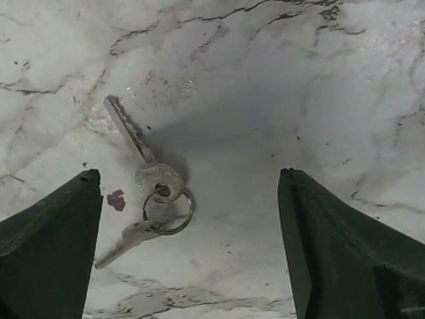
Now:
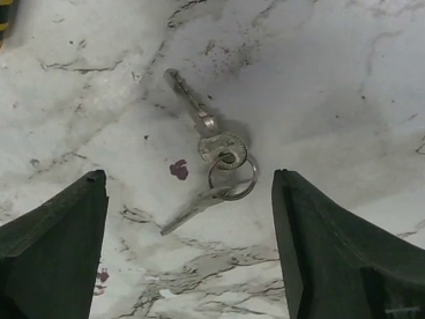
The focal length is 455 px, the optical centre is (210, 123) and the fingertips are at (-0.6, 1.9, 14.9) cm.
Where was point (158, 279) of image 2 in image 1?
[92, 317]
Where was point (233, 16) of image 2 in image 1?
[173, 49]
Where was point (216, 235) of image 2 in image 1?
[152, 272]
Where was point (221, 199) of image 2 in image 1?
[156, 233]
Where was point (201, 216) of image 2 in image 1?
[136, 251]
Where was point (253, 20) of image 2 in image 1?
[192, 53]
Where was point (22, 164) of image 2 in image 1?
out of view
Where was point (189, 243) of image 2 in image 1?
[125, 279]
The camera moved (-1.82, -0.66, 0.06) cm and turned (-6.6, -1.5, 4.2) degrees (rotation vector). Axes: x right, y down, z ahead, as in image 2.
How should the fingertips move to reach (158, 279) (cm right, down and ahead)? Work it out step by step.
Match in image 1: (92, 317)
Lens distortion: small
Corrected for the turn = (92, 317) rotated by (6.6, 1.5, -4.2) degrees = (121, 264)
Parallax in x = 121 - 158 = -37 px
Pixels from centre = 121 - 210 = -89 px
Depth = (focal length × move right - pixels from centre × move ahead) / parallax = (455 × (-1.82) - (-89) × 0.06) / (-37) = (-828.1 - (-5.34)) / (-37) = -822.76 / (-37) = 22.2 cm
Right of the camera = (x - centre x) × depth / focal length = (158 - 210) × 22.2 / 455 = -2.5 cm
Down from the camera = (y - centre y) × depth / focal length = (279 - 123) × 22.2 / 455 = 7.6 cm
From the fingertips = (right, down, depth) - fingertips = (-2.5, 7.6, 22.2) - (-0.6, 1.9, 14.9) = (-1.9, 5.7, 7.3) cm
Would the fingertips close on that exact spot? no
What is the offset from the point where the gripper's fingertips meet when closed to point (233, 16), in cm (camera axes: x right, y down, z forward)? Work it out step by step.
Match in image 1: (173, 49)
Lens distortion: small
Corrected for the turn = (173, 49) rotated by (6.6, 1.5, -4.2) degrees = (177, -3)
Parallax in x = 177 - 233 = -56 px
Pixels from centre = 177 - 210 = -33 px
Depth = (focal length × move right - pixels from centre × move ahead) / parallax = (455 × (-1.82) - (-33) × 0.06) / (-56) = (-828.1 - (-1.98)) / (-56) = -826.12 / (-56) = 14.8 cm
Right of the camera = (x - centre x) × depth / focal length = (233 - 210) × 14.8 / 455 = 0.7 cm
Down from the camera = (y - centre y) × depth / focal length = (16 - 123) × 14.8 / 455 = -3.5 cm
From the fingertips = (right, down, depth) - fingertips = (0.7, -3.5, 14.8) - (-0.6, 1.9, 14.9) = (1.3, -5.4, -0.1) cm
Would the fingertips close on that exact spot? no
